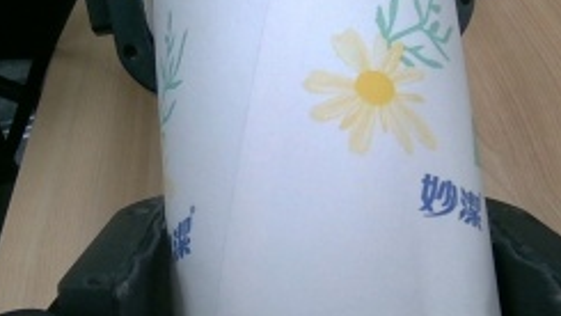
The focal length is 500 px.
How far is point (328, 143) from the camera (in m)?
0.074
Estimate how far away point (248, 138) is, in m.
0.076
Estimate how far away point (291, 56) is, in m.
0.076
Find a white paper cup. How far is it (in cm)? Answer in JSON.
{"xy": [335, 280], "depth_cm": 6.9}
